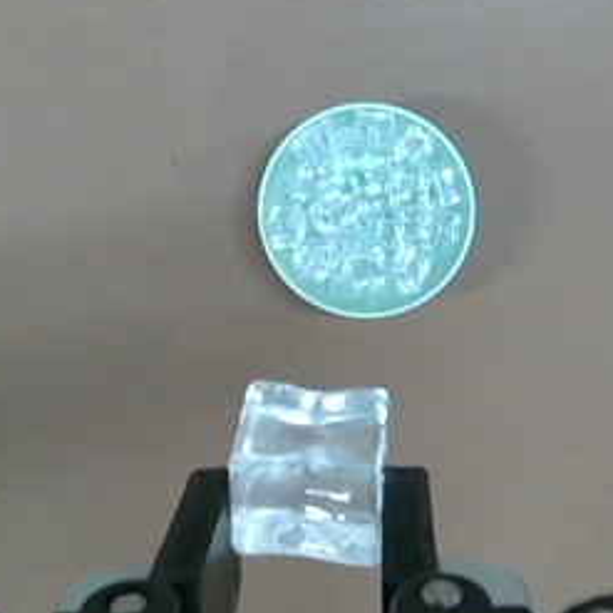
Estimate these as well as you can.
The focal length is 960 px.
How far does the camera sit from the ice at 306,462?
15.7 centimetres
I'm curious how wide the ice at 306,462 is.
2.5 centimetres
